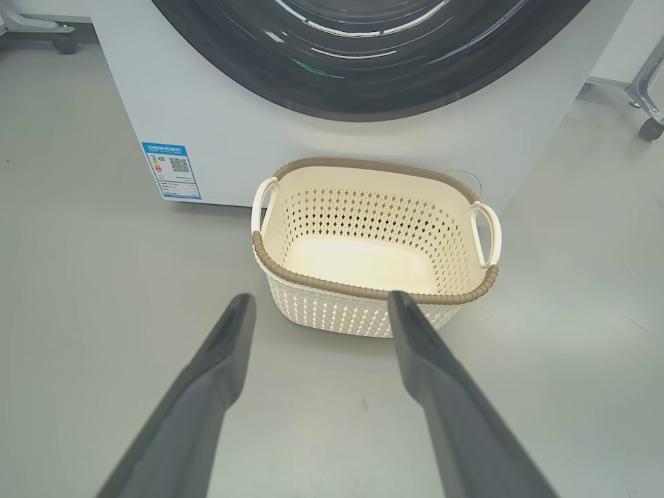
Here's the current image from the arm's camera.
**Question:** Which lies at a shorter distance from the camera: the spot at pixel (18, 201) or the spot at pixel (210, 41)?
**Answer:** The spot at pixel (210, 41) sits closer.

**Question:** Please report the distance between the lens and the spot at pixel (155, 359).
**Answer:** Roughly 15.3 inches.

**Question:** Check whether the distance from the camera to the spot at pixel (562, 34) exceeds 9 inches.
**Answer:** yep

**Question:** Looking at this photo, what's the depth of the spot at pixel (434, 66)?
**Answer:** About 13.8 inches.

